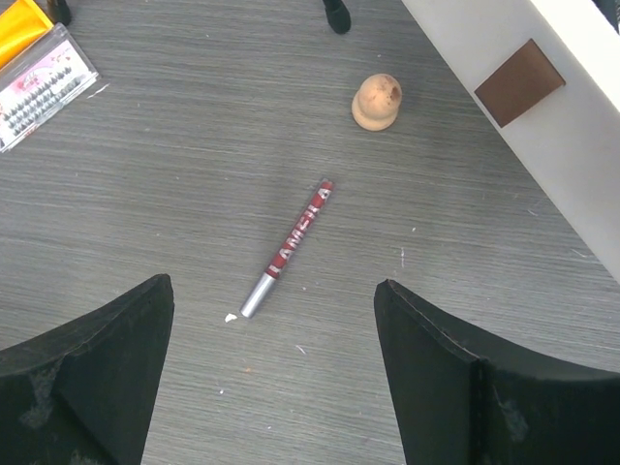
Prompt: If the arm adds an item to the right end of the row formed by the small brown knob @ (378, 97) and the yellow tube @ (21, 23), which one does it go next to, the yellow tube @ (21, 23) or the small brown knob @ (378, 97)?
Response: the small brown knob

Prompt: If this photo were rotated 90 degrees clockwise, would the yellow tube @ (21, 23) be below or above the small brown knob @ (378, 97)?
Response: above

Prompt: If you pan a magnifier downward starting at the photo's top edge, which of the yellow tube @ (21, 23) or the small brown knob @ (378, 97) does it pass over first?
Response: the yellow tube

